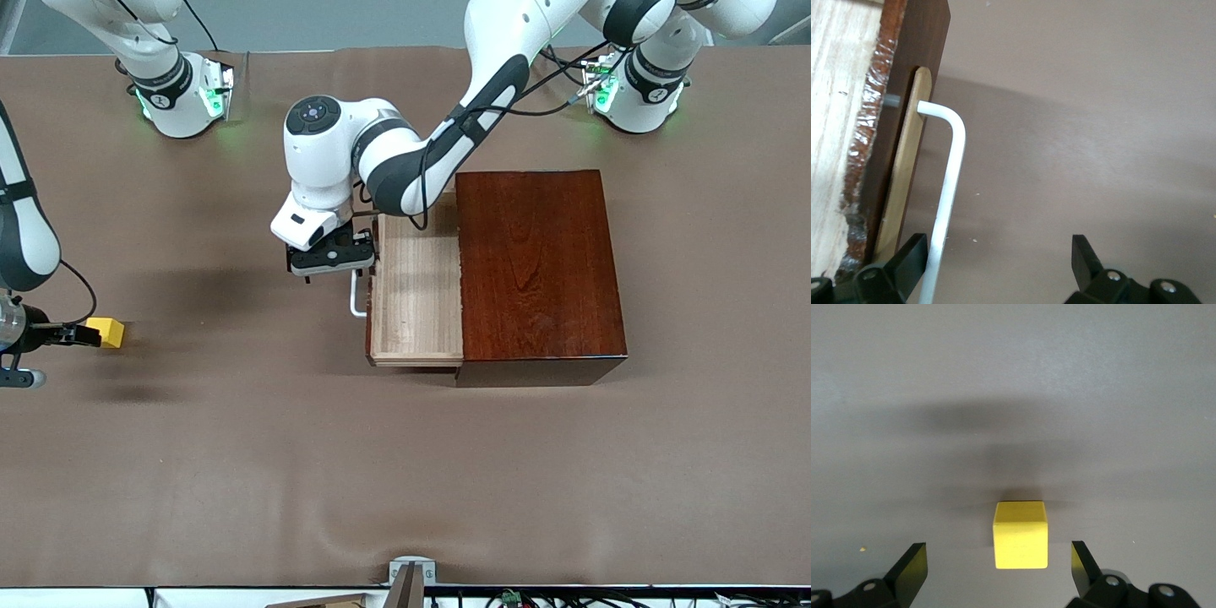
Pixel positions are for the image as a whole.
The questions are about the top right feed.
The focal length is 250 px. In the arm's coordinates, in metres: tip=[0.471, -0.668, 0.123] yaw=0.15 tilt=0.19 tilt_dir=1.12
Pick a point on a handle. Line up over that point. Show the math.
Handle: at (948, 191)
Spot straight below the gripper: (995, 215)
Offset right in the picture ≈ -0.031 m
Offset up in the picture ≈ 0.040 m
Picture right, in the arm's axes = (cos(yaw), sin(yaw)) = (cos(0.15), sin(0.15)) = (0.989, 0.149)
Picture up, in the arm's axes = (-sin(yaw), cos(yaw)) = (-0.149, 0.989)
Move = offset right × picture right + offset up × picture up = -0.031 × (0.989, 0.149) + 0.040 × (-0.149, 0.989) = (-0.037, 0.035) m
Target = tip + move = (0.471, -0.668) + (-0.037, 0.035) = (0.434, -0.633) m
Distance to move = √((-0.037)² + 0.035²) = 0.051 m
Lined up before the move (within 0.02 m)? 0.051 ≥ 0.02, so no
